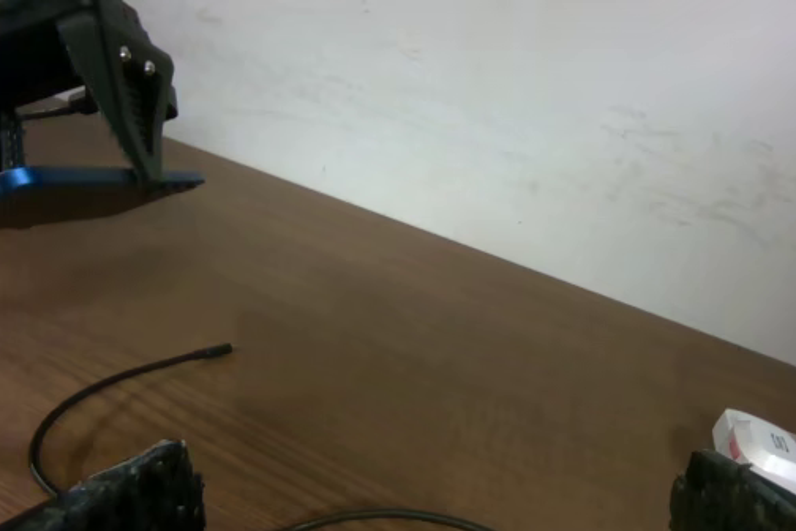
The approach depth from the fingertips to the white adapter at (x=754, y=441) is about 19 centimetres.
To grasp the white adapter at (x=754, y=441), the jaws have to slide right.
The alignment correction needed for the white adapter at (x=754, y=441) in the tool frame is 20 centimetres right and 16 centimetres down.
